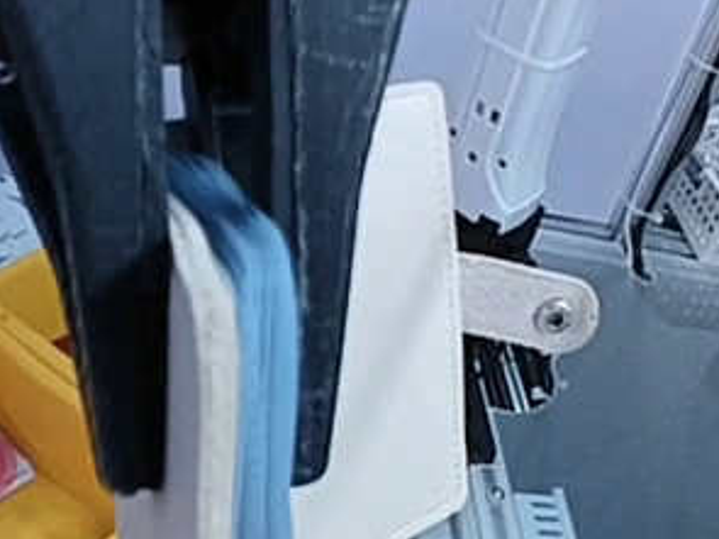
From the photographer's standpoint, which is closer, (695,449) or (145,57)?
(145,57)

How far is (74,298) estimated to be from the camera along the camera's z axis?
0.08m

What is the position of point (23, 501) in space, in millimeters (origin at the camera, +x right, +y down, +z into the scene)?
(-178, 127, 410)

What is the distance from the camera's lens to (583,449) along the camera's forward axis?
0.57 metres

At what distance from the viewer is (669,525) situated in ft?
1.75

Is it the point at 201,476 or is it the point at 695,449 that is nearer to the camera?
the point at 201,476

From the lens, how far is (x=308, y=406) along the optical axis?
8.5 centimetres

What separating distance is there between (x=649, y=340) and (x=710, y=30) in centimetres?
27.4

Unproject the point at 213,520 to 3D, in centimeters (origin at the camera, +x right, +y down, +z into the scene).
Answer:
(-1.3, 2.4, 7.5)

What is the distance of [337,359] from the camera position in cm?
8.7

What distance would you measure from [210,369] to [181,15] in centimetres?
6.5

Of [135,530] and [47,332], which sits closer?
[135,530]

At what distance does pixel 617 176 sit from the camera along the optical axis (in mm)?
782

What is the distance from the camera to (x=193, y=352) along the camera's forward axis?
0.07 metres

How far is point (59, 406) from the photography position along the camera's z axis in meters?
0.39

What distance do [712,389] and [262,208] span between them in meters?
0.67

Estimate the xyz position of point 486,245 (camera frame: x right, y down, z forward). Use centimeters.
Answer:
(7.4, -1.4, 48.0)

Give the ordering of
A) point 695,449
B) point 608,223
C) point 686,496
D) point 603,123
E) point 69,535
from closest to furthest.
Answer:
1. point 69,535
2. point 686,496
3. point 695,449
4. point 603,123
5. point 608,223

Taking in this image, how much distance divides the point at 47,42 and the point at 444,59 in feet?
2.09

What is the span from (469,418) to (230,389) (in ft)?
1.61

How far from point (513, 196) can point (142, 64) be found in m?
0.40

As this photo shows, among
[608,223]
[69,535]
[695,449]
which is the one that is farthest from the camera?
[608,223]

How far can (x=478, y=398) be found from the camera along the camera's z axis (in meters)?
0.57
